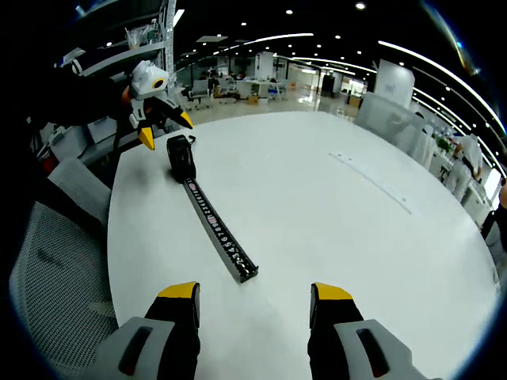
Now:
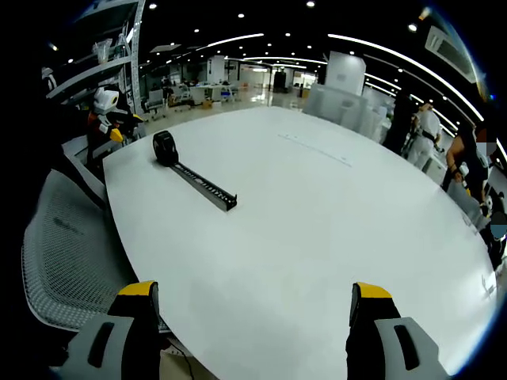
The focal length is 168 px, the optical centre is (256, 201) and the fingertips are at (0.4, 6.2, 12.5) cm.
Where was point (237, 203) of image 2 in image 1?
[257, 273]
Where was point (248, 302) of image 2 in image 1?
out of view
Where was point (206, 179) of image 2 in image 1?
[222, 220]
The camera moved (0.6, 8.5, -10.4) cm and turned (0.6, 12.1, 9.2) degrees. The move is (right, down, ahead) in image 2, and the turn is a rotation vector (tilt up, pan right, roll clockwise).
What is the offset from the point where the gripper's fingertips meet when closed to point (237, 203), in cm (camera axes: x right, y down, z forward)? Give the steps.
In image 1: (257, 273)
Lens distortion: small
With the camera's turn undone = (257, 273) rotated by (-0.6, -12.1, -9.2) degrees = (233, 278)
Shift in y = 278 - 203 = 75 px
Pixels from centre = 278 - 201 = 77 px
Depth = (focal length * move down - pixels from centre * move ahead) / shift = (168 * 8.5 - 77 * (-10.4)) / 75 = (1428 - (-800.8)) / 75 = 2228.8 / 75 = 29.7 cm
Right of the camera ~ -3.3 cm
Down from the camera ~ 0.2 cm
Offset = (right, down, depth) - fingertips = (-3.3, 0.2, 29.7) - (0.4, 6.2, 12.5) = (-3.7, -6.0, 17.2) cm
Between the fingers? no
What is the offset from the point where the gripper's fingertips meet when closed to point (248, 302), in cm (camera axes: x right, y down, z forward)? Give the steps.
In image 1: out of view, so can't triangulate
Depth ~ 17.6 cm
Right of the camera ~ -1.0 cm
Down from the camera ~ 12.0 cm
Offset = (right, down, depth) - fingertips = (-1.0, 12.0, 17.6) - (0.4, 6.2, 12.5) = (-1.4, 5.8, 5.1) cm
Between the fingers? no
